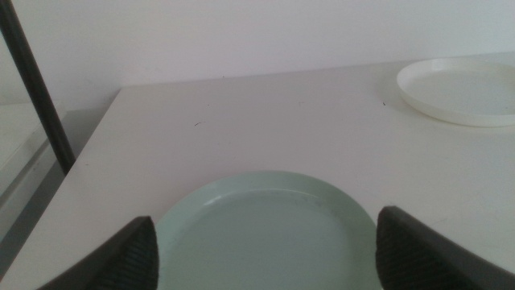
**Question:** What is the Euclidean distance from the gripper fingertips to the dark pole at pixel 36,89?
a: 164 cm
b: 101 cm
c: 63 cm
d: 39 cm
**Answer:** d

**Question:** How far is it from the fingertips to the mint green bowl at pixel 265,234?
a: 31 cm
b: 21 cm
**Answer:** b

